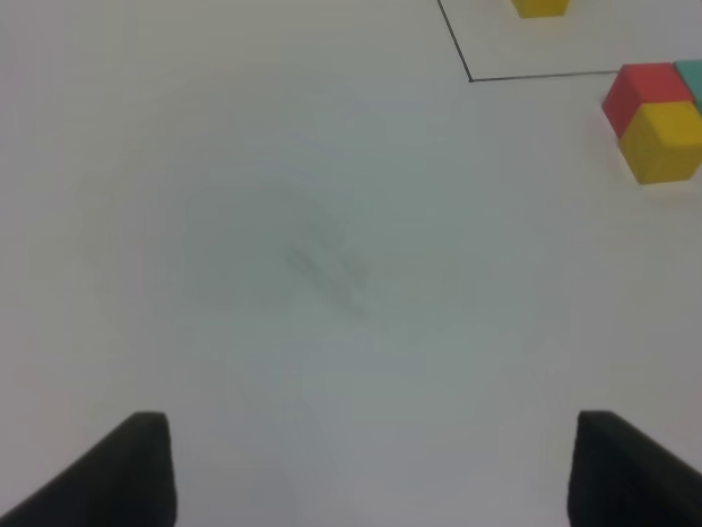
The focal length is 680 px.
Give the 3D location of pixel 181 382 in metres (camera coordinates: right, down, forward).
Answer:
(-0.083, 0.058, 0.336)

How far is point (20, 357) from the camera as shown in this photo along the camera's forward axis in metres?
0.336

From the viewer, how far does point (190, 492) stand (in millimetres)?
100

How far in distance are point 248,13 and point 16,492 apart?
0.344m

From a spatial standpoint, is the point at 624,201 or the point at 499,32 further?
the point at 499,32

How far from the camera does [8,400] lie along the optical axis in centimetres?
32.4

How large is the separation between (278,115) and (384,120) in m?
0.069

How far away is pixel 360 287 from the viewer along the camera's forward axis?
14.76 inches

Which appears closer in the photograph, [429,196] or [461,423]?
[461,423]

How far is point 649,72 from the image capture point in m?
0.444

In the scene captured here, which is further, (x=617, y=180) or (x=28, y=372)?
(x=617, y=180)

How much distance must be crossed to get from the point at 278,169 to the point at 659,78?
0.821 feet

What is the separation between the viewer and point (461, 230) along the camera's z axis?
1.324ft

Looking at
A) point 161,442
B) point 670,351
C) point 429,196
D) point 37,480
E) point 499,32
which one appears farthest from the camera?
point 499,32

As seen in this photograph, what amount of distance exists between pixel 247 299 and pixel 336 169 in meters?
0.106

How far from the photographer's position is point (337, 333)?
1.176ft

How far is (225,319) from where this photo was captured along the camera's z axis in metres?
0.357

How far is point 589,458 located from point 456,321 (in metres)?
0.266

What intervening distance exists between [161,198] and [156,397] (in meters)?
0.122

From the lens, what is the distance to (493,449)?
33.1 cm

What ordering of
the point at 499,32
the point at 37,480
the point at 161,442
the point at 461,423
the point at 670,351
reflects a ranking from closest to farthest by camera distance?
1. the point at 161,442
2. the point at 37,480
3. the point at 461,423
4. the point at 670,351
5. the point at 499,32

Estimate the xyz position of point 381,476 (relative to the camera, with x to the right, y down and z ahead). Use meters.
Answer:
(0.014, 0.099, 0.319)

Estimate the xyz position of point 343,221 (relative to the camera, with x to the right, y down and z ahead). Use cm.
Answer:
(-0.5, -2.5, 39.9)
